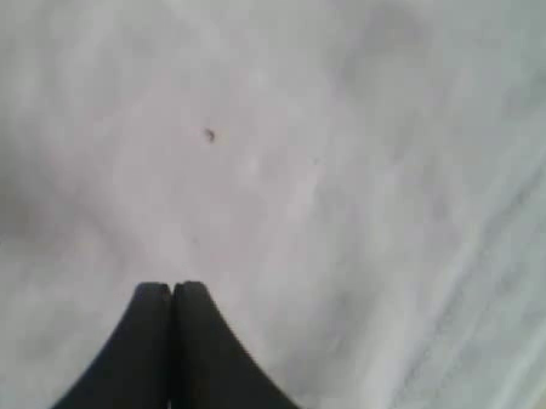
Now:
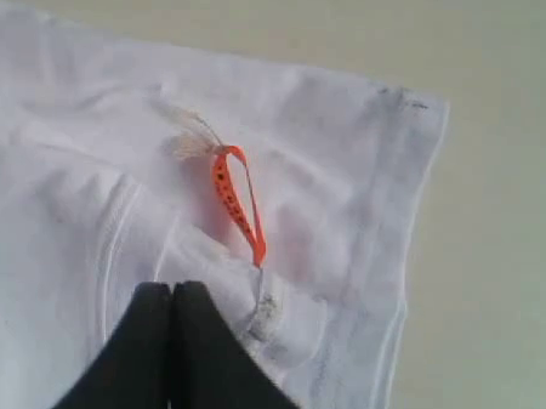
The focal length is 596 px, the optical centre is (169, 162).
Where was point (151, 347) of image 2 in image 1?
on the gripper
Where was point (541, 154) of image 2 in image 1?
out of view
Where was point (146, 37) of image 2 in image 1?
out of view
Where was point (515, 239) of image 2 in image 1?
out of view
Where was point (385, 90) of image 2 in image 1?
out of view
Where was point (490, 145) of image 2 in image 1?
out of view
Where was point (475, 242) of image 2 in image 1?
out of view
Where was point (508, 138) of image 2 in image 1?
out of view
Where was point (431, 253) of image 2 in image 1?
out of view
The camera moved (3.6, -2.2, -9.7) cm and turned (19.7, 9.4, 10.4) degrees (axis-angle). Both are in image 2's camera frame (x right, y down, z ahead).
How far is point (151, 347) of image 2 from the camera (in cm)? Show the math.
Same point in image 1: it moves with the camera, so can't triangulate
Depth by eye ≈ 9.0 cm
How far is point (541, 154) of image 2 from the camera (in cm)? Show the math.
Same point in image 1: out of view, so can't triangulate
Depth by eye ≈ 26.6 cm
